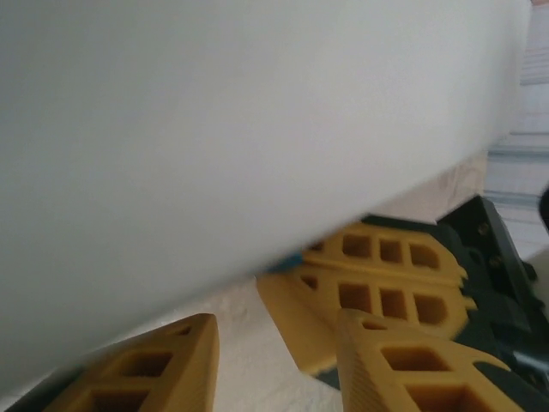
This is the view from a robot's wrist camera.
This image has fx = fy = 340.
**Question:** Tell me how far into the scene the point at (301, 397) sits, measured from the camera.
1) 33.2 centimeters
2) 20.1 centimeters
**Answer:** 2

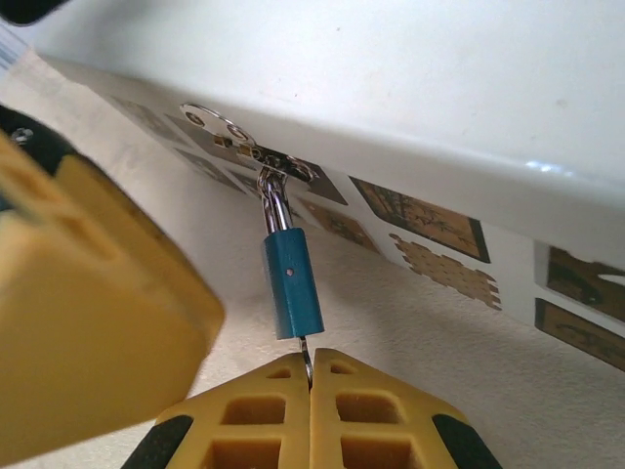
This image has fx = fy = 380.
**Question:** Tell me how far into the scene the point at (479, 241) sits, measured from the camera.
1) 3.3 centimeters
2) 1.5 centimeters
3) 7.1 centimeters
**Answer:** 3

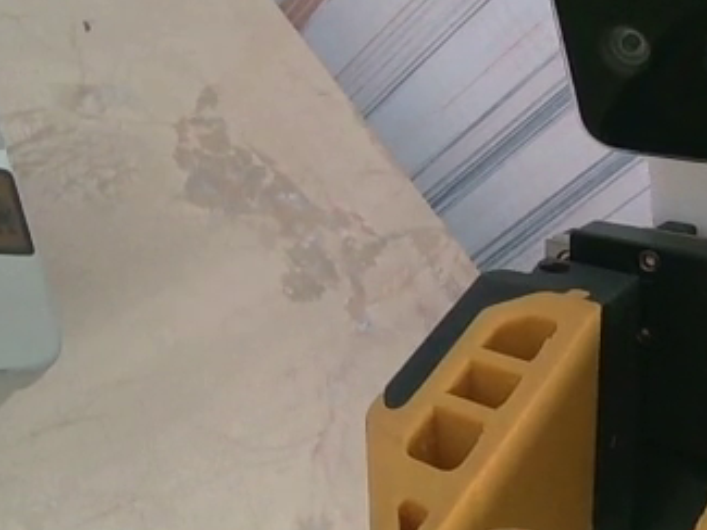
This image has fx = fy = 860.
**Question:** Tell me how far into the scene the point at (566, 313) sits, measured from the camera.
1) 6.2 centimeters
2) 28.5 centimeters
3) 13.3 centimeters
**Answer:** 3

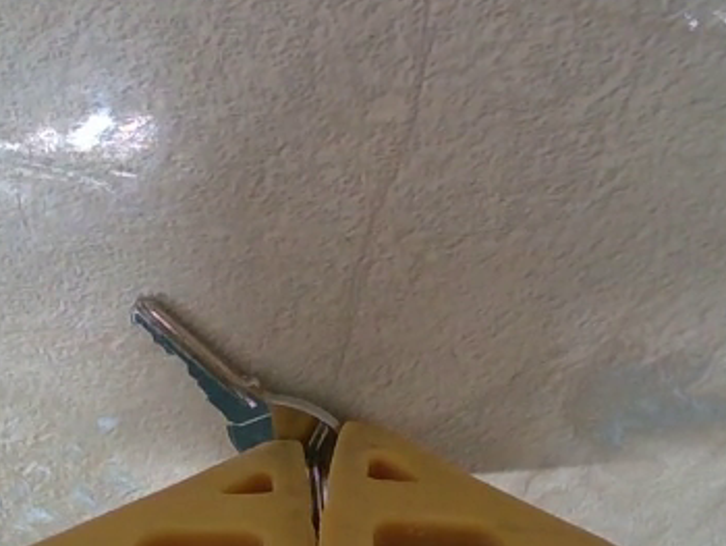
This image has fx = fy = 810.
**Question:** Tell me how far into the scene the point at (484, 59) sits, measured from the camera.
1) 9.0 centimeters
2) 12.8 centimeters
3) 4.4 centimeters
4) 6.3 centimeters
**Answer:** 4

